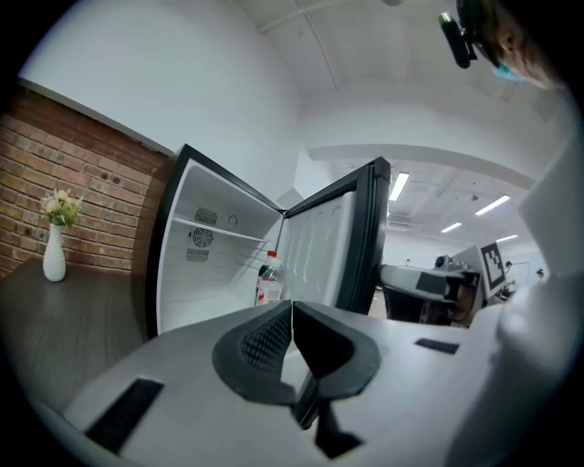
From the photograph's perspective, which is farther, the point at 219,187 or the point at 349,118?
the point at 349,118

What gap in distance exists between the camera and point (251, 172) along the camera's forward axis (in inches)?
41.14

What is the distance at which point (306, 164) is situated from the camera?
139.5cm

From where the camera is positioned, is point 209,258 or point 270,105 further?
point 270,105

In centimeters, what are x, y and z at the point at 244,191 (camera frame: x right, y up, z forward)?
(-13.5, 11.2, 36.2)

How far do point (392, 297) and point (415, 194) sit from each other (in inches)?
184.14

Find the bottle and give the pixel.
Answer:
(268, 278)

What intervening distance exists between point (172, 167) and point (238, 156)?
0.857 meters

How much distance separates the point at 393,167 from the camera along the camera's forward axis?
243.9cm

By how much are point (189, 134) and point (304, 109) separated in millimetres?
1654

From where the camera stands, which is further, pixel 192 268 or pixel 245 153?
pixel 245 153

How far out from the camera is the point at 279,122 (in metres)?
1.225

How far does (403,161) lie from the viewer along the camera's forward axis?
2.179 meters

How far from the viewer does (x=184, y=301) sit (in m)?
0.420

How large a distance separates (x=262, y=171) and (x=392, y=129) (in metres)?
1.323

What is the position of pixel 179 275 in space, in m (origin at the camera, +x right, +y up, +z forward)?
(-0.410, -0.155, 0.403)

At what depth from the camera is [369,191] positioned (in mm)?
158

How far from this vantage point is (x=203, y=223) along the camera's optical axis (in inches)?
18.28
